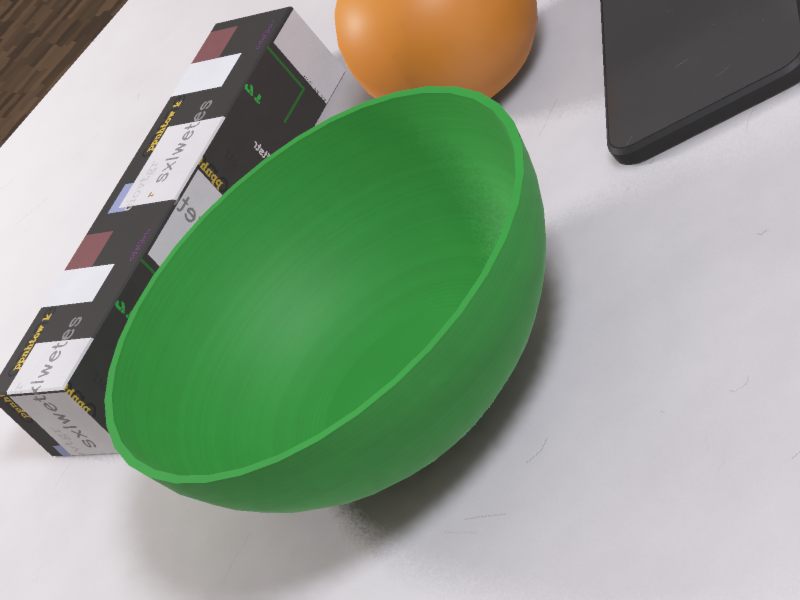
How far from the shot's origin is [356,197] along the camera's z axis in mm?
850

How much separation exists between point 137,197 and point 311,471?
24.3 cm

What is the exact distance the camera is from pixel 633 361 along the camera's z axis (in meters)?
0.75

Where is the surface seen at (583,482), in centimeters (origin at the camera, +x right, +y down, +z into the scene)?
(5.5, 5.4, 73.0)

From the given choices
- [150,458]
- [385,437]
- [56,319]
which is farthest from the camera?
[56,319]

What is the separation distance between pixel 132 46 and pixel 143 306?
0.32 meters

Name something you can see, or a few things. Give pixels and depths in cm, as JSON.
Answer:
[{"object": "box", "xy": [154, 206], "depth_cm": 92.6}]

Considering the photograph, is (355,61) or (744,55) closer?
(744,55)

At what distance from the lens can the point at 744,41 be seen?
0.82m

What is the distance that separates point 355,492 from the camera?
74.8 cm

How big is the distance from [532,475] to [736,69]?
162mm

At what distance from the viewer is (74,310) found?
35.79 inches

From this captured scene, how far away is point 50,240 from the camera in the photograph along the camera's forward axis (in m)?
1.05

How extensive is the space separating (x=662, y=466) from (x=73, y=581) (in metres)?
0.25

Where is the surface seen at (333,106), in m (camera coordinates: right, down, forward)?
(-0.027, -0.077, 0.979)

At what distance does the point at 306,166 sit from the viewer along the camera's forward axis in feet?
2.79

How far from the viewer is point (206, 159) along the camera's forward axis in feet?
3.06

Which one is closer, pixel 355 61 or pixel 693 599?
pixel 693 599
